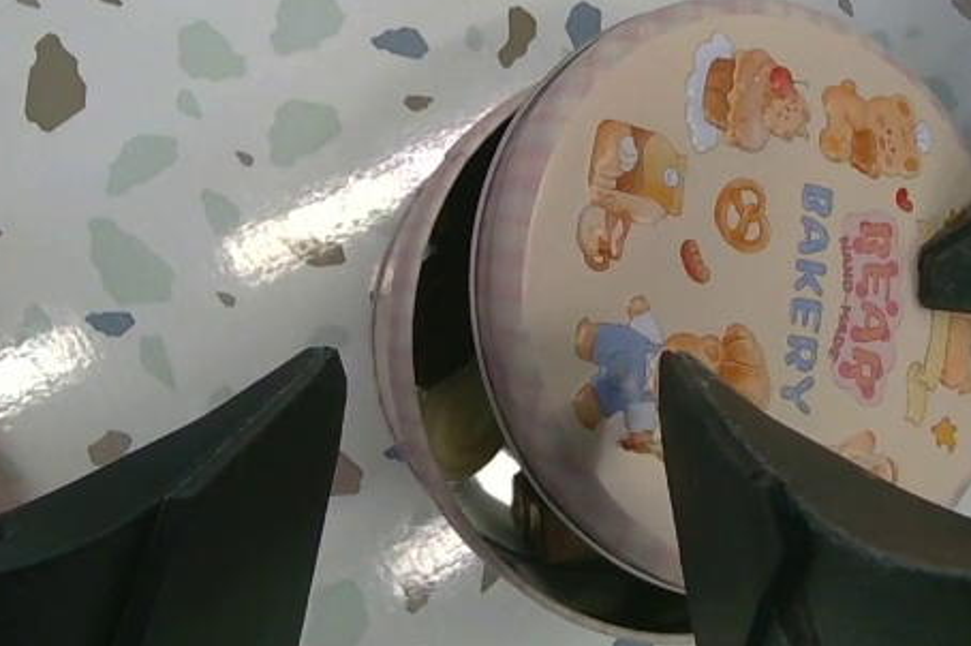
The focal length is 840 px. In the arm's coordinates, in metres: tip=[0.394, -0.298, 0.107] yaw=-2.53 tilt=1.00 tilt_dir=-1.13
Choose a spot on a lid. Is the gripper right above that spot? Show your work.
Lid: pixel (723, 189)
Where the gripper would land: (495, 366)
Offset right in the picture ≈ 0.048 m
Offset up in the picture ≈ 0.035 m
Picture right, in the arm's axes = (cos(yaw), sin(yaw)) = (cos(-2.53), sin(-2.53)) = (-0.819, -0.574)
Picture up, in the arm's axes = (-sin(yaw), cos(yaw)) = (0.574, -0.819)
Move = offset right × picture right + offset up × picture up = 0.048 × (-0.819, -0.574) + 0.035 × (0.574, -0.819) = (-0.019, -0.056) m
New position = tip + move = (0.394, -0.298) + (-0.019, -0.056) = (0.375, -0.354) m
Length of the move = √((-0.019)² + (-0.056)²) = 0.059 m
Lined up (within 0.02 m)? 0.059 ≥ 0.02, so no
